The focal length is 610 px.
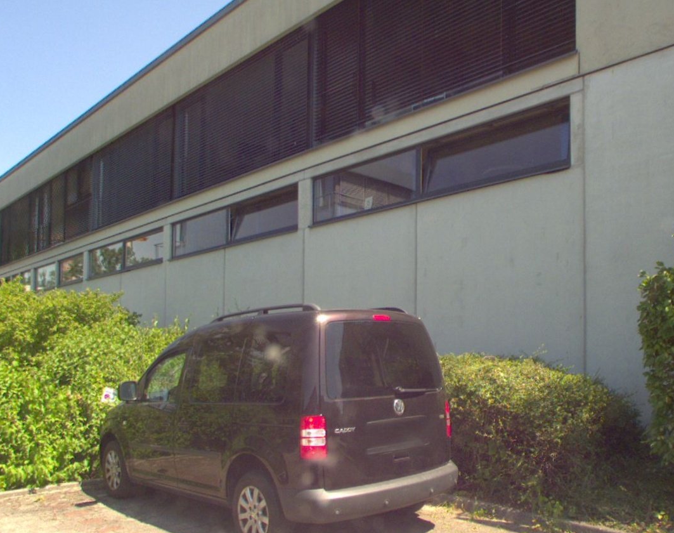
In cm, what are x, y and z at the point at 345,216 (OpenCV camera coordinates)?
(20, -86, 1150)

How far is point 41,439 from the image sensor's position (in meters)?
7.01

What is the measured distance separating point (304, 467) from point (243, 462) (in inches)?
34.2

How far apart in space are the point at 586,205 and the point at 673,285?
3.31m

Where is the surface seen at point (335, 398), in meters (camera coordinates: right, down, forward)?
(0.00, 0.95, 4.38)

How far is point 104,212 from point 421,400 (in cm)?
1791

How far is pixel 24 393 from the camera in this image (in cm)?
745

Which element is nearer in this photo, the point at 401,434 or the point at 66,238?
the point at 401,434

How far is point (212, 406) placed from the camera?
5154mm

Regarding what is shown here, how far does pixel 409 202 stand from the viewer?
10.3 m

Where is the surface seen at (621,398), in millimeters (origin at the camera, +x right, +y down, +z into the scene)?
(3251, 1487, 6708)

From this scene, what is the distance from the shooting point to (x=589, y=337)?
301 inches

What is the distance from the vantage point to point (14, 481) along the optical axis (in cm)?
683

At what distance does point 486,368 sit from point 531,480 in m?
1.23

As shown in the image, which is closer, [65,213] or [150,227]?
[150,227]

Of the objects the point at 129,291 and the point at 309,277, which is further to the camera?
the point at 129,291

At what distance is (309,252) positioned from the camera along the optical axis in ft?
39.6

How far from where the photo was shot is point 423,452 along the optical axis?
184 inches

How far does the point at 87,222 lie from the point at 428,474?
1892cm

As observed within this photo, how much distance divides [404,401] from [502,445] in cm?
156

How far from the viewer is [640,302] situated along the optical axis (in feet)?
16.3

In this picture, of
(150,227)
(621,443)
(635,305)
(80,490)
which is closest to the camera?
(635,305)

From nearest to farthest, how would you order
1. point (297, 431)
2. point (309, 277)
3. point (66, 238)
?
point (297, 431), point (309, 277), point (66, 238)
